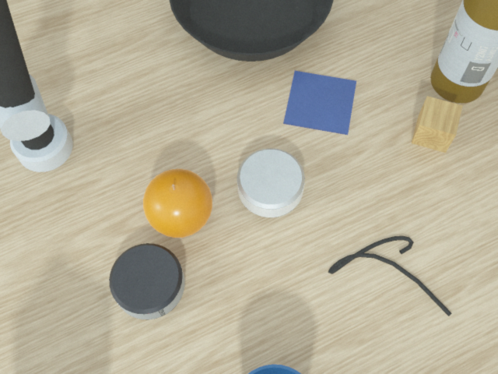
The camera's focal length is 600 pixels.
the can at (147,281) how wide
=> About 84 millimeters across.
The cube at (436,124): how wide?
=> The cube at (436,124): about 51 millimeters.
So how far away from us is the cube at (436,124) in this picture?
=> 766 millimeters.
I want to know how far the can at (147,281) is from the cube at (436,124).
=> It's about 410 millimeters.
